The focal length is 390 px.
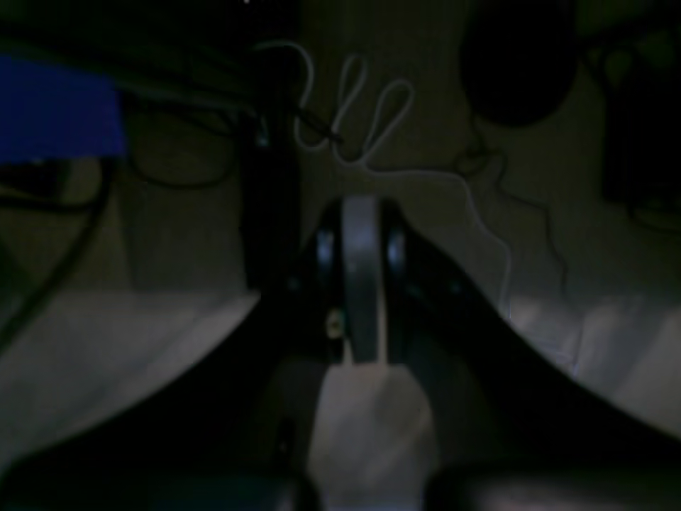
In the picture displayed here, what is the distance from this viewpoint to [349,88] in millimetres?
644

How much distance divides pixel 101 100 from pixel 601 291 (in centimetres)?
81.5

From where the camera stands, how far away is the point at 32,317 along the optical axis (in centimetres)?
87.5

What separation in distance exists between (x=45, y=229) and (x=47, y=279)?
4.18 inches

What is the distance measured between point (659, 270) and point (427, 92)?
55.4 cm

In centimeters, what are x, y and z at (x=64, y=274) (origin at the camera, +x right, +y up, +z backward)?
(-56.1, -3.8, -84.7)

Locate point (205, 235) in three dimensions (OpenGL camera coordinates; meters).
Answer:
(-0.267, 0.041, -0.807)

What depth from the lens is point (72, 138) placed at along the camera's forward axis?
0.201m

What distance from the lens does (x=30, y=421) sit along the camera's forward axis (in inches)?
37.32

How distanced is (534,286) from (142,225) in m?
0.776

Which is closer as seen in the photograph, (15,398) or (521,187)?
(521,187)

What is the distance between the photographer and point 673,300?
700mm

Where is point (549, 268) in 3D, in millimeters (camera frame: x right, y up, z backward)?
(397, -25, -704)

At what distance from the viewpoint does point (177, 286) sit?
84.8 centimetres

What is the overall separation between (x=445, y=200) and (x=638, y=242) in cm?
37.5

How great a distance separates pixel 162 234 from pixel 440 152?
0.565 metres

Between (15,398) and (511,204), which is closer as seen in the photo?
(511,204)

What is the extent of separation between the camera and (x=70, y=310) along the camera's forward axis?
87.0 centimetres

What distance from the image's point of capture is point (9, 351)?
89.8 centimetres

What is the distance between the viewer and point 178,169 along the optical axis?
2.512ft
